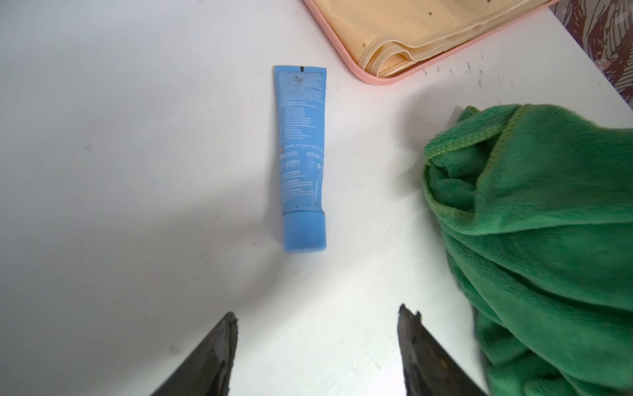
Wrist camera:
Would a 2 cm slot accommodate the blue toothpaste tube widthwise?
no
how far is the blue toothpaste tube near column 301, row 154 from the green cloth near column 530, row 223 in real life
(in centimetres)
around 13.5 cm
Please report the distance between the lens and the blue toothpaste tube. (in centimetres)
around 15.6 cm
